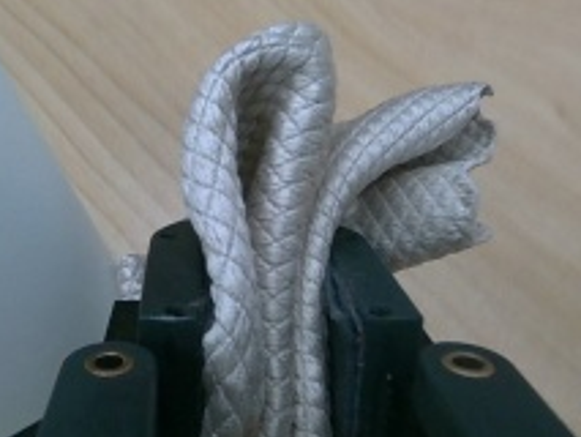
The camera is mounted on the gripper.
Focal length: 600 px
Estimate, in the real 3D scene, the distance from the surface at (443,189) to the surface at (353,381). Use a full sentence.
The distance of the surface at (443,189) from the surface at (353,381) is about 3.7 cm.
Along the viewing direction, how far away is the surface at (121,214)? Use a full sentence.
From where the picture was taken, the surface at (121,214) is about 19.8 cm away.
Which lies at a shorter distance from the camera: the surface at (170,9) or the surface at (353,381)? Use a full sentence.
Of the surface at (170,9) and the surface at (353,381), nearest the camera position is the surface at (353,381).
Give the 3D distance separating the surface at (440,391) and the surface at (170,9). Use a full sentence.
The distance from the surface at (440,391) to the surface at (170,9) is 23.8 cm.
Which one is deeper in the image, the surface at (440,391) or the surface at (443,189)? Use a full sentence.
For the surface at (443,189) versus the surface at (440,391), the deeper object is the surface at (443,189).
is the surface at (214,17) more distant from the lens than the surface at (445,222)
Yes.
